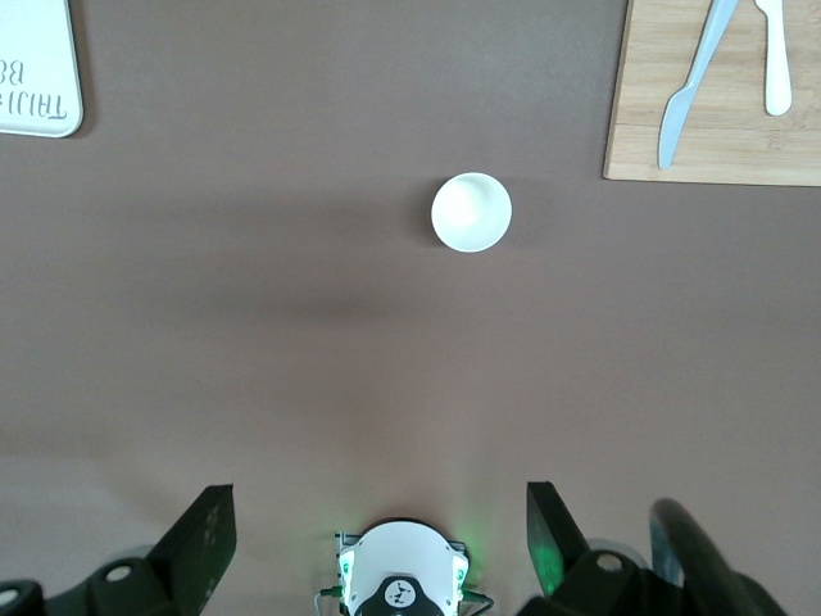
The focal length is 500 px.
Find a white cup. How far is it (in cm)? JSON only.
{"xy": [471, 211], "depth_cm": 55.0}
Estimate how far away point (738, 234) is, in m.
0.55
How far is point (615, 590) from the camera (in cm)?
9.5
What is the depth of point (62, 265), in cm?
59.2
